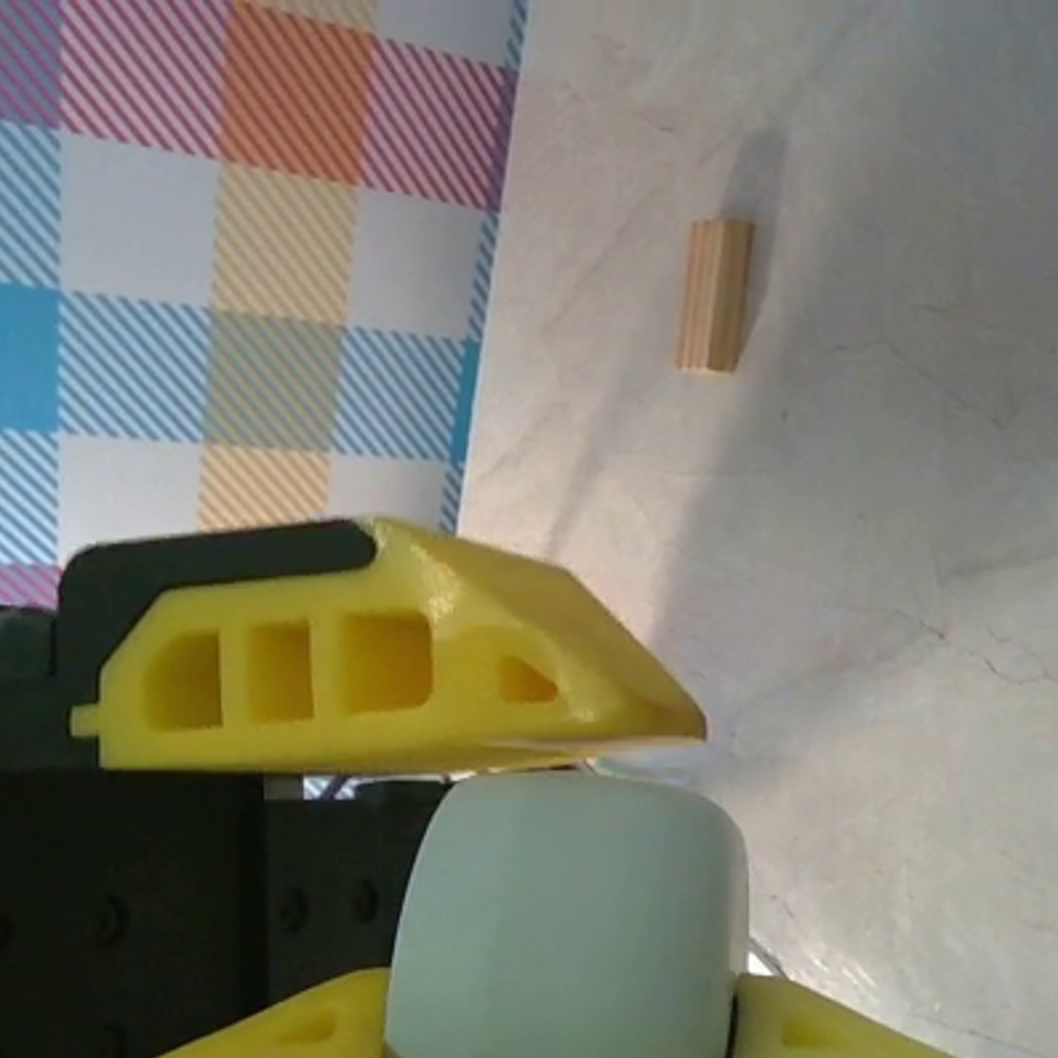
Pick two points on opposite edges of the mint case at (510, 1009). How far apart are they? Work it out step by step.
True span ~ 2.5 cm
Endpoints: (387, 996), (726, 1034)
Span in the image = sqrt((726 - 387)**2 + (1034 - 996)**2) = 341 px
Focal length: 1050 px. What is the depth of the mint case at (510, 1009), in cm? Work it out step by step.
Depth = focal length * true span / span in the image = 1050 * 2.5 / 341 = 7.7 cm
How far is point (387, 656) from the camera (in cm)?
10.6
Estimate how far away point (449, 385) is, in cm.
74.4
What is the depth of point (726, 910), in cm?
8.3
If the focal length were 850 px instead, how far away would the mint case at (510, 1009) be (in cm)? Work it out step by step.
Depth = focal length * true span / span in the image = 850 * 2.5 / 341 = 6.2 cm
